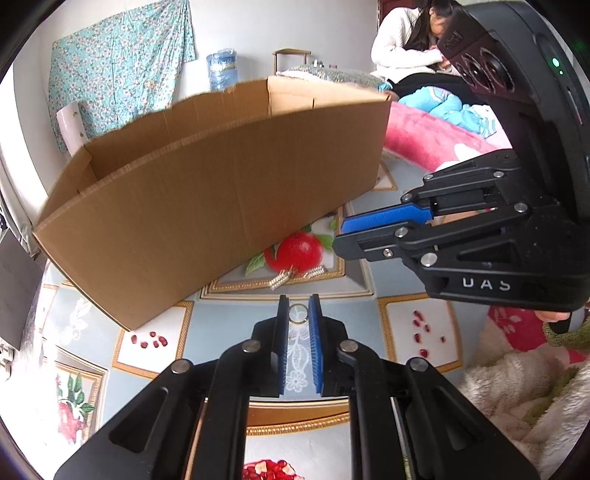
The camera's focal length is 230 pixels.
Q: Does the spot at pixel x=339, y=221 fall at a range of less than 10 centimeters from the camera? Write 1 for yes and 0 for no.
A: 0
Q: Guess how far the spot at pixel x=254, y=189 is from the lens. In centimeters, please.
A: The camera is separated from the spot at pixel x=254, y=189 by 14.3 centimeters.
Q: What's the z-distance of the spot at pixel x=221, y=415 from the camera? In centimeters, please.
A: Seen from the camera, the spot at pixel x=221, y=415 lies at a depth of 4.7 centimeters.
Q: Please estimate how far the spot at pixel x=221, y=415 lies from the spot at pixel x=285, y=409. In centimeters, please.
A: The estimated distance from the spot at pixel x=285, y=409 to the spot at pixel x=221, y=415 is 8.4 centimeters.
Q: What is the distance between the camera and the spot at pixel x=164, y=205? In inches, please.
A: The camera is separated from the spot at pixel x=164, y=205 by 4.2 inches.
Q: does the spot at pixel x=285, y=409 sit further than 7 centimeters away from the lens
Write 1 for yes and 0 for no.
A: 1
